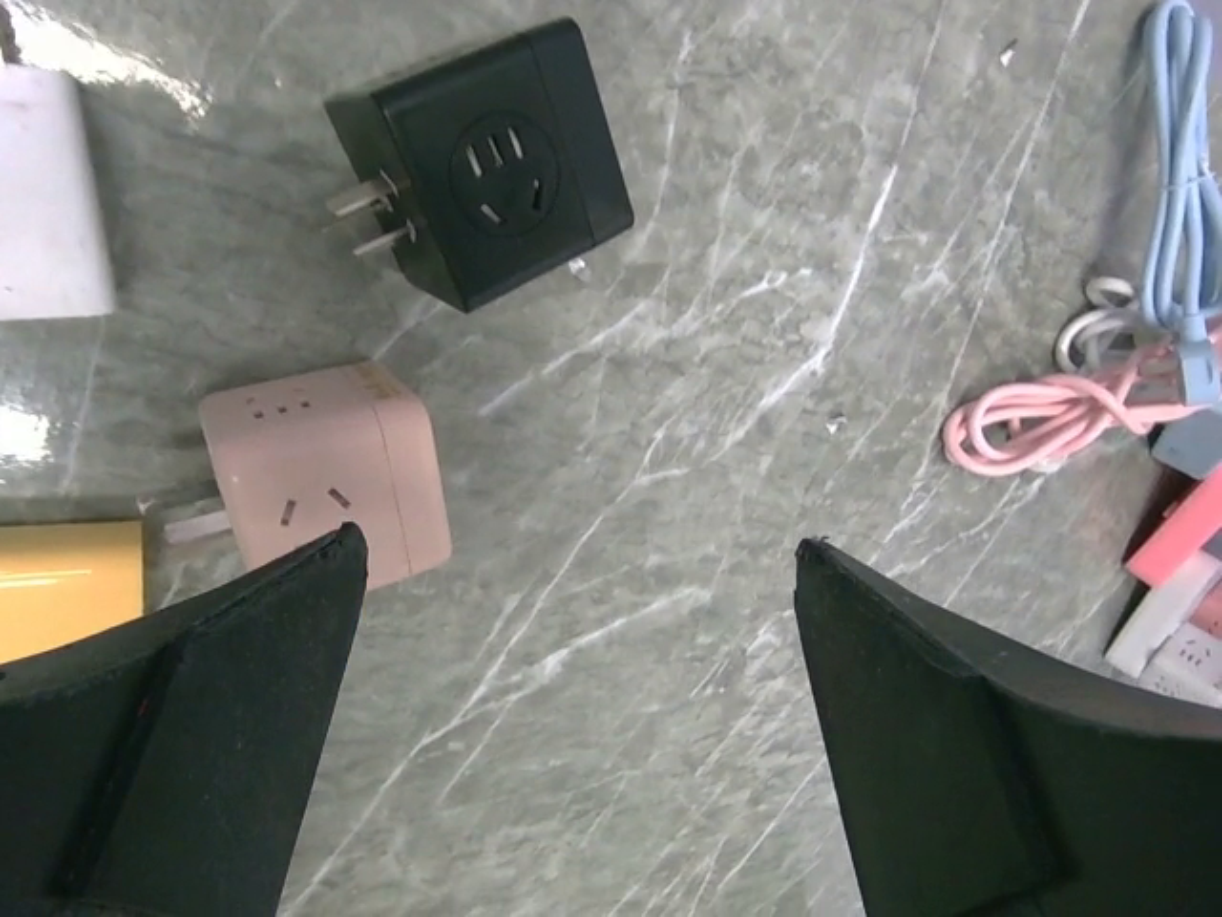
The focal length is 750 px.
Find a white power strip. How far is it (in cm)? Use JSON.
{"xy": [52, 237], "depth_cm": 17.4}
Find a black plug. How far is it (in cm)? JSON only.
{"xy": [482, 153], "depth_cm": 19.0}
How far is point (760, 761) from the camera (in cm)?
46.7
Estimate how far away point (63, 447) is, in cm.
21.6
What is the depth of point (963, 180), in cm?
37.5
